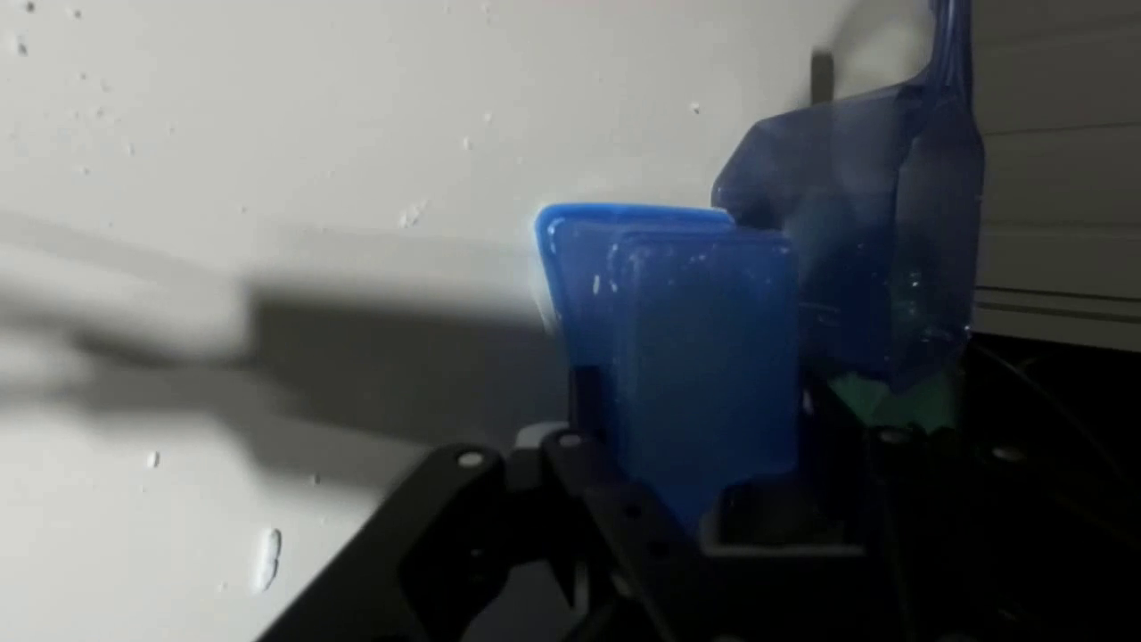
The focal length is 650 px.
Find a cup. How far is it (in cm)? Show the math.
Position in the image: (705, 349)
Endpoints: (572, 371), (798, 366)
Apparent size = √((798 − 572)² + (371 − 366)²) = 226 px
Real size ≈ 5.4 cm
Depth = focal length × real size / apparent size = 650 × 5.4 / 226 = 15.5 cm
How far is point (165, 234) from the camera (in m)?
0.121
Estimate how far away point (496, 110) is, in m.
0.165
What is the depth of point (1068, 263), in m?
1.246
